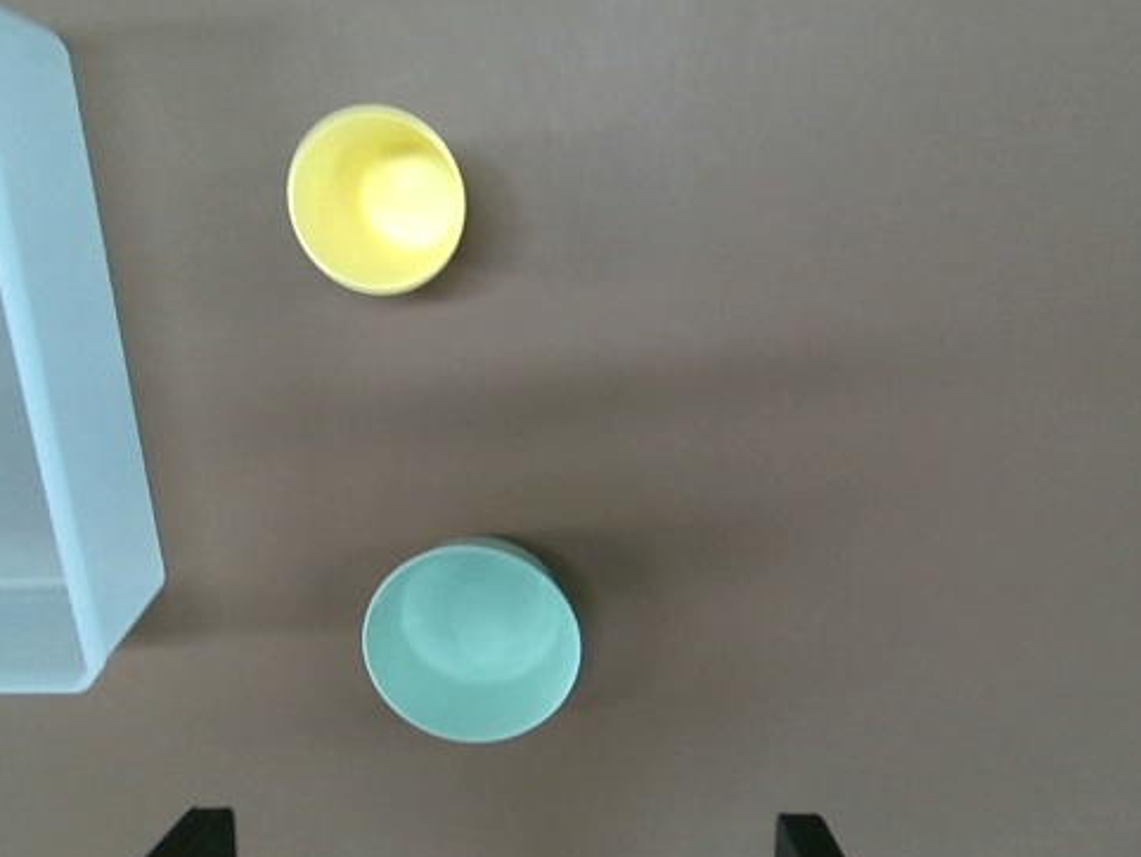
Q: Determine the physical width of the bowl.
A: 12.0cm
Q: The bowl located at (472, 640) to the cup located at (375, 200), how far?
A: 25.9cm
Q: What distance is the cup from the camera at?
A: 47.1cm
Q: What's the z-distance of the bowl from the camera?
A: 55.6cm
